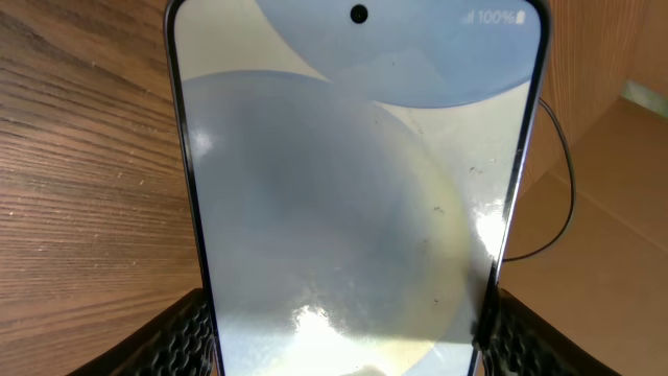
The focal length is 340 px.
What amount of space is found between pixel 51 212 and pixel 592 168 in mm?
914

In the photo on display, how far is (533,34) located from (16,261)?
0.245 metres

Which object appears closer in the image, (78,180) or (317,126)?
(317,126)

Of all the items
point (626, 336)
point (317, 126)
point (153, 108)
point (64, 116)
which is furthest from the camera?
point (626, 336)

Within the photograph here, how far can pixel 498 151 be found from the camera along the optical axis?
74 mm

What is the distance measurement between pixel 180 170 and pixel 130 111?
0.047 metres

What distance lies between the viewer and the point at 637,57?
58.8 centimetres

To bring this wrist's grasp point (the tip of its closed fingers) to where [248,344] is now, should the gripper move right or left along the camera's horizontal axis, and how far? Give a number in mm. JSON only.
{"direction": "left", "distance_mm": 24}

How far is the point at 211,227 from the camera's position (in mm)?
83

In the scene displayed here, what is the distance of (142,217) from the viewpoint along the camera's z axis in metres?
0.206

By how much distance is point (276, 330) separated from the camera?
95 mm

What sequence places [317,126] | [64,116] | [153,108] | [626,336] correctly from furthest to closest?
1. [626,336]
2. [153,108]
3. [64,116]
4. [317,126]

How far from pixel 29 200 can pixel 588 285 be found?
901 mm

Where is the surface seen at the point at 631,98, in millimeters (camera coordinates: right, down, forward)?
(634, -192, 716)

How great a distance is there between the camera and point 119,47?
0.469ft

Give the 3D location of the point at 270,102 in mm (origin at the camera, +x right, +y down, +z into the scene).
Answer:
(-14, -18, 73)

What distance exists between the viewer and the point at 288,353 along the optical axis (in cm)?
9.8

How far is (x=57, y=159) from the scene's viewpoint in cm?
15.7

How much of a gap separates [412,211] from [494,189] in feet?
0.062

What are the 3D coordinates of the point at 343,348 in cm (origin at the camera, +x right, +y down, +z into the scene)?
(0.3, 4.6, 9.7)

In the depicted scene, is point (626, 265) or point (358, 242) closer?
point (358, 242)

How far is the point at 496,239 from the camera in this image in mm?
82

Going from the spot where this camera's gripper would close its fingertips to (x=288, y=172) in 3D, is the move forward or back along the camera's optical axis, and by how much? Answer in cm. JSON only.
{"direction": "back", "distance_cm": 1.7}

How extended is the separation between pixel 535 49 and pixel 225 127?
0.066m

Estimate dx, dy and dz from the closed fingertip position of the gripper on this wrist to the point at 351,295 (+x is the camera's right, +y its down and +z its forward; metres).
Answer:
(0.005, -0.005, -0.005)

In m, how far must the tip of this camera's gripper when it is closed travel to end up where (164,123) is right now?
0.138
